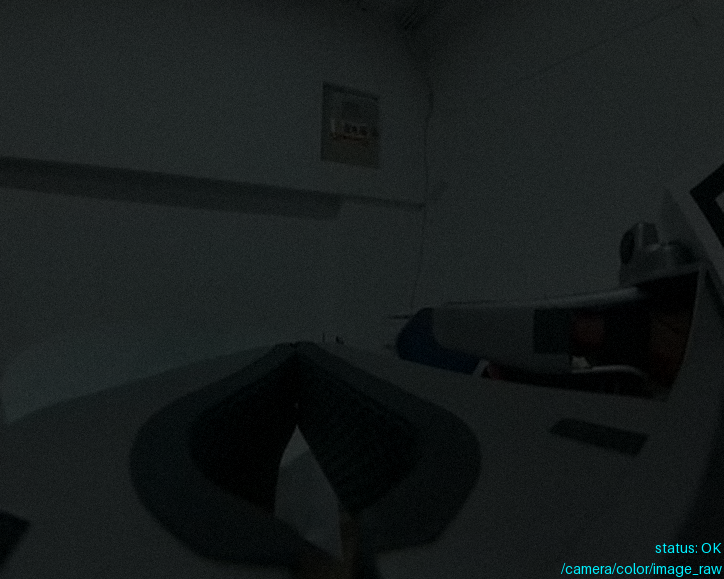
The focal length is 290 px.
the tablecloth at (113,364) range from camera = 66 cm.
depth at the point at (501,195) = 162 cm.
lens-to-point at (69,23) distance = 57 cm.
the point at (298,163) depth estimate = 147 cm.
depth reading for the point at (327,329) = 187 cm.
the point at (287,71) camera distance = 134 cm.
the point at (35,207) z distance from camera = 85 cm.
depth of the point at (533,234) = 151 cm.
